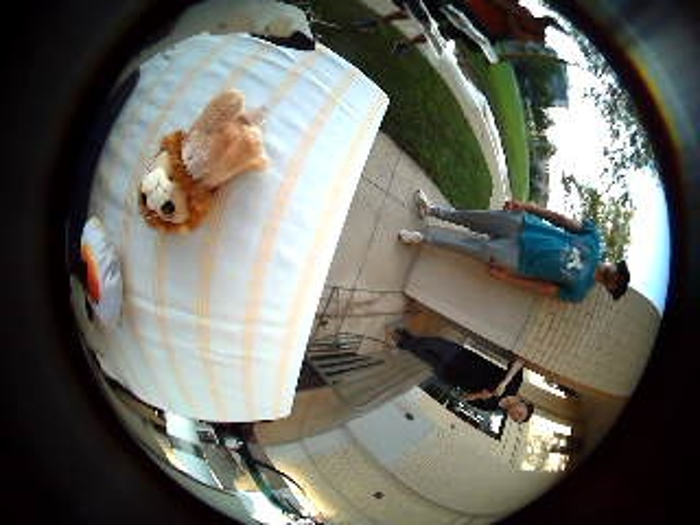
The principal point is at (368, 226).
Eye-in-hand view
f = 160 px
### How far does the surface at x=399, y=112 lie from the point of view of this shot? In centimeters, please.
110.6 centimeters.

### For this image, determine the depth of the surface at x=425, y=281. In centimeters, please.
151.5 centimeters.

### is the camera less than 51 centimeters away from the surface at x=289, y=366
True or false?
True.

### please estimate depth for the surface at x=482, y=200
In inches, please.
105.5 inches.

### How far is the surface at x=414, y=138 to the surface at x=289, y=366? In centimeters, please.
162.6 centimeters.

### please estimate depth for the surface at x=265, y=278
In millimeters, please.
185 millimeters.

